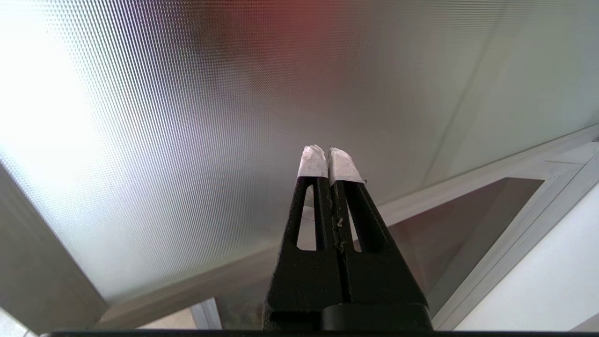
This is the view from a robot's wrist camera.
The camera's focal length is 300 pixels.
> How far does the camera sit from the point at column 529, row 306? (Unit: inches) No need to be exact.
21 in
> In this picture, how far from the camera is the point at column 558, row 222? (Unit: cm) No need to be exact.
48 cm
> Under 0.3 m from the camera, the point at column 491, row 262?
No
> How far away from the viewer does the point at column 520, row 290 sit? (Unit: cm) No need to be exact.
56 cm
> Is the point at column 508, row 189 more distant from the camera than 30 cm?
Yes
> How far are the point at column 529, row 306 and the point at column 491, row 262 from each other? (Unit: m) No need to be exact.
0.09 m
